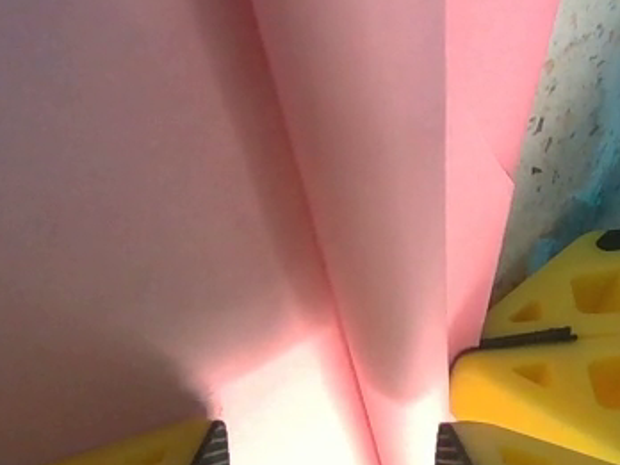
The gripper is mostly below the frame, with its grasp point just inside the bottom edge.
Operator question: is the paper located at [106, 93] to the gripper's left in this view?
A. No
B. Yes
B. Yes
